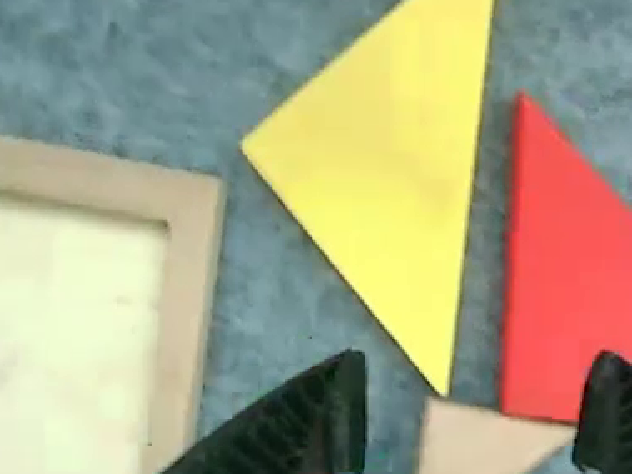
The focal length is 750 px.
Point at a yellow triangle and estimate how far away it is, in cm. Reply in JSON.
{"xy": [394, 167], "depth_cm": 15.8}
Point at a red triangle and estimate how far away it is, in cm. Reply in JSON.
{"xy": [601, 301], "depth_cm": 16.2}
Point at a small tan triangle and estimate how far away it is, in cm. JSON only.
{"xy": [467, 466], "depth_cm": 16.5}
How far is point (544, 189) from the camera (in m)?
0.158
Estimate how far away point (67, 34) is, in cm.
16.2
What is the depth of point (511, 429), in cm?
16.6
